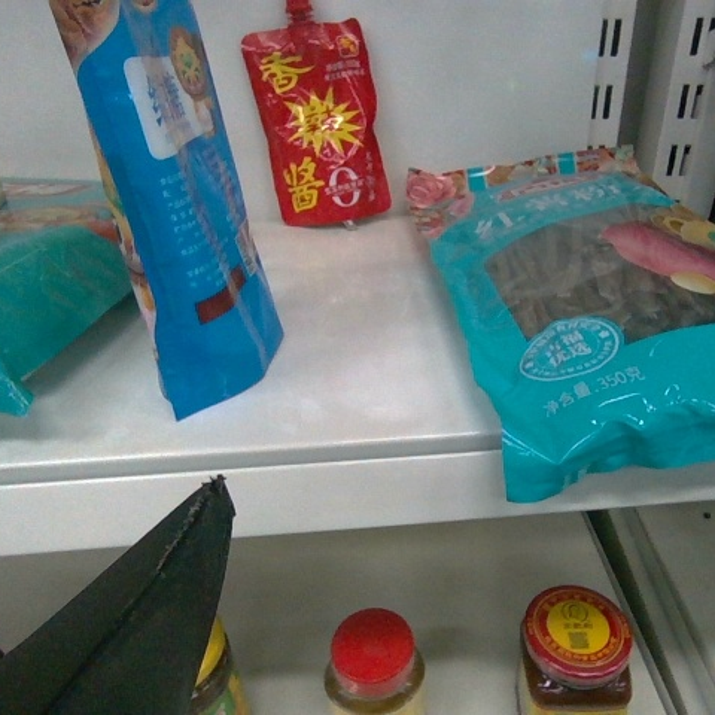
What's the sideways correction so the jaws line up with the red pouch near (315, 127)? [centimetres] Left by 9.1 cm.
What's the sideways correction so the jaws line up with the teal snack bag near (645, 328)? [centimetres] Right by 8.5 cm.
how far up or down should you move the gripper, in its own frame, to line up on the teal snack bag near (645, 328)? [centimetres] Down by 3.9 cm.
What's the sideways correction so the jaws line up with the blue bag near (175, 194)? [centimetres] Left by 9.9 cm.
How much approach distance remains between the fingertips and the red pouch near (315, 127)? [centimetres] 43.5 cm.
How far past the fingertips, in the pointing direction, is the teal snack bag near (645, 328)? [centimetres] 14.6 cm.
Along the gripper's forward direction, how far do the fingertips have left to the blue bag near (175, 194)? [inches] 5.9 in.
